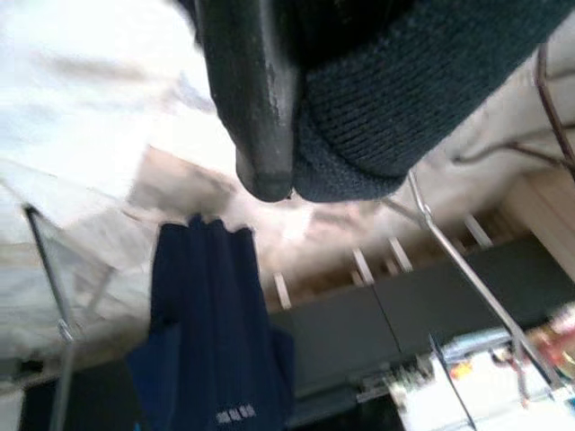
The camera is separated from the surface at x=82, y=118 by 82 centimeters.
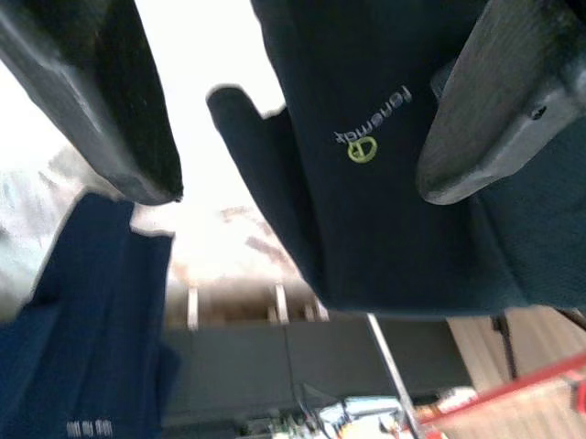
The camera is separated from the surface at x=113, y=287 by 84 centimeters.
